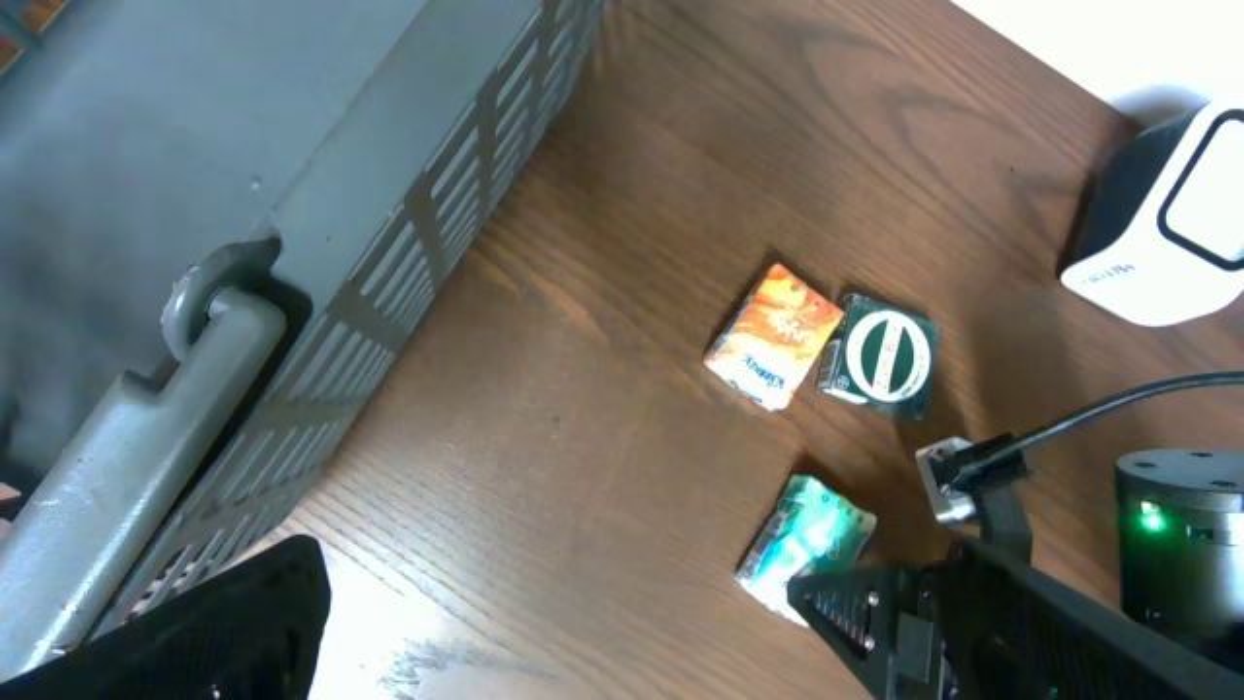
**Question:** To look directly at the teal packet at <813, 535>, should a person sharing the camera's viewpoint turn right or left?
**Answer:** right

**Question:** When handing tools across in bottom-to-top image order, which of the orange packet at <766, 349> or the teal packet at <813, 535> passes over last?
**Answer:** the orange packet

**Question:** Pushing the teal packet at <813, 535> from its right side in the image, would it travel toward the edge or the middle of the photo?
**Answer:** the middle

